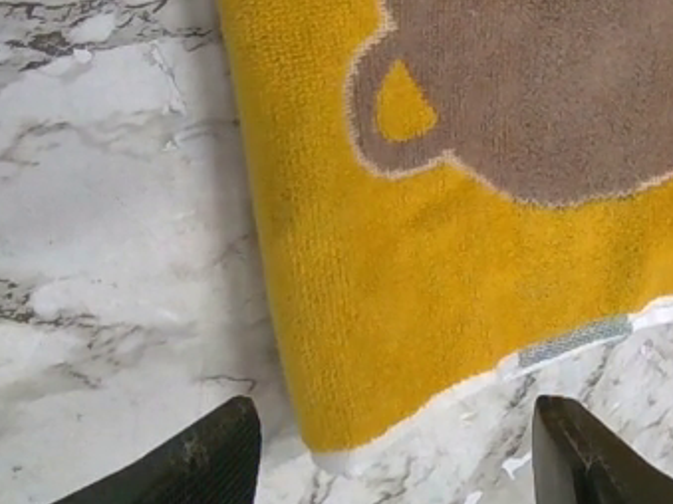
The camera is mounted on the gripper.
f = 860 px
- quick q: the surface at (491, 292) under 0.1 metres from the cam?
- Nope.
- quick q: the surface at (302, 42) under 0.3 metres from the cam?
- Yep.
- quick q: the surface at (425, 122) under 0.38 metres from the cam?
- Yep.
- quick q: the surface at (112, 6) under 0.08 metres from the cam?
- Nope.
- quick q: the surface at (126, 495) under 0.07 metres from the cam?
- Nope.
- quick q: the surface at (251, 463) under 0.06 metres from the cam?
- Nope.
